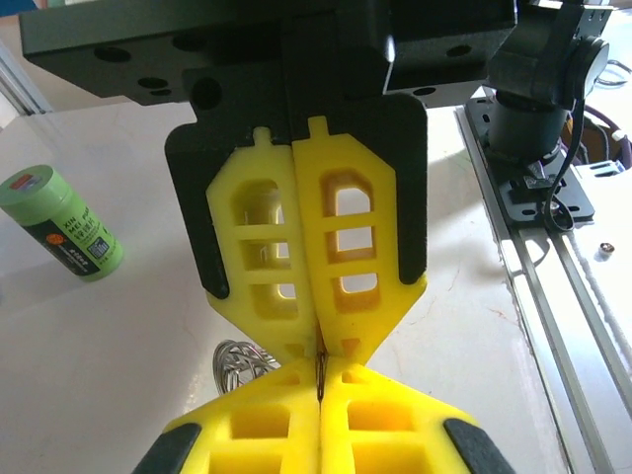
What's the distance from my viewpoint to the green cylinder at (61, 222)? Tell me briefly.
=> 325 millimeters.
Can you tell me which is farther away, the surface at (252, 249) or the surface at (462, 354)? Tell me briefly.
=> I think the surface at (462, 354).
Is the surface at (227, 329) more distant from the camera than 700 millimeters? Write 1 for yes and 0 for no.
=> 0
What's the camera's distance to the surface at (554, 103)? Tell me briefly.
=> 296 millimeters from the camera.
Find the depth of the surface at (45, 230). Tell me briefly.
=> That's 322 millimeters.
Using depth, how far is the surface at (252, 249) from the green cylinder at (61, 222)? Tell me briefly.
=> Around 311 millimeters, point to point.
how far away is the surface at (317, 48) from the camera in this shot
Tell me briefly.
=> 69 millimeters, roughly.
